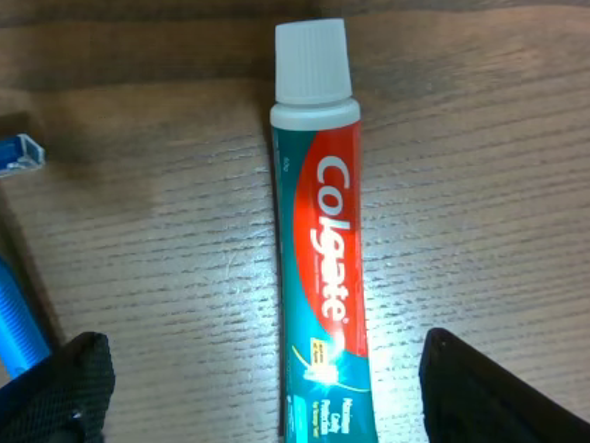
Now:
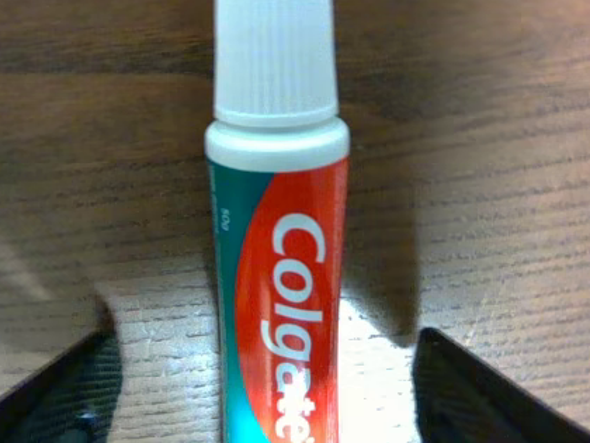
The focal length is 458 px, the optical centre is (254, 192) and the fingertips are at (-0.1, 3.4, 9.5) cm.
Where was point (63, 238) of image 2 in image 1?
[171, 193]
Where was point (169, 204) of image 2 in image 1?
[242, 165]
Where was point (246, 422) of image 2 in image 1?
[301, 306]
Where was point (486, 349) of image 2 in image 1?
[470, 264]
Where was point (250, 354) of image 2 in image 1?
[303, 254]
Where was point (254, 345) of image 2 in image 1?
[306, 247]
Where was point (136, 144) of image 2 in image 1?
[219, 125]
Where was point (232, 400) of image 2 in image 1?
[291, 291]
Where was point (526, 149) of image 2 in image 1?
[482, 115]
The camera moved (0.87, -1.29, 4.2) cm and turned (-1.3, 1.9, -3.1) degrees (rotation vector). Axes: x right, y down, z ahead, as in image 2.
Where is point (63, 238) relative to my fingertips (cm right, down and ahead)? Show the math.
Same point in image 1: (171, 193)
Lens distortion: small
Corrected for the turn = (171, 193) rotated by (1.3, -1.9, 3.1) degrees = (156, 178)
Disparity in x = 156 - 63 = 93 px
Pixels from centre = 156 - 254 = -98 px
Depth = (focal length * move right - pixels from centre * move ahead) / disparity = (458 * 0.87 - (-98) * 4.2) / 93 = (398.46 - (-411.6)) / 93 = 810.06 / 93 = 8.7 cm
Right of the camera = (x - centre x) * depth / focal length = (63 - 254) * 8.7 / 458 = -3.6 cm
Down from the camera = (y - centre y) * depth / focal length = (238 - 192) * 8.7 / 458 = 0.9 cm
From the fingertips = (right, down, depth) - fingertips = (-3.6, 0.9, 8.7) - (-0.1, 3.4, 9.5) = (-3.5, -2.5, -0.8) cm
Between the fingers? no
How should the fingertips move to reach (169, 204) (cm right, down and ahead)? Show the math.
Same point in image 1: (242, 165)
Lens distortion: small
Corrected for the turn = (242, 165) rotated by (1.3, -1.9, 3.1) degrees = (229, 153)
Disparity in x = 229 - 169 = 60 px
Pixels from centre = 229 - 254 = -25 px
Depth = (focal length * move right - pixels from centre * move ahead) / disparity = (458 * 0.87 - (-25) * 4.2) / 60 = (398.46 - (-105)) / 60 = 503.46 / 60 = 8.4 cm
Right of the camera = (x - centre x) * depth / focal length = (169 - 254) * 8.4 / 458 = -1.6 cm
Down from the camera = (y - centre y) * depth / focal length = (204 - 192) * 8.4 / 458 = 0.2 cm
From the fingertips = (right, down, depth) - fingertips = (-1.6, 0.2, 8.4) - (-0.1, 3.4, 9.5) = (-1.5, -3.2, -1.1) cm
Between the fingers? no
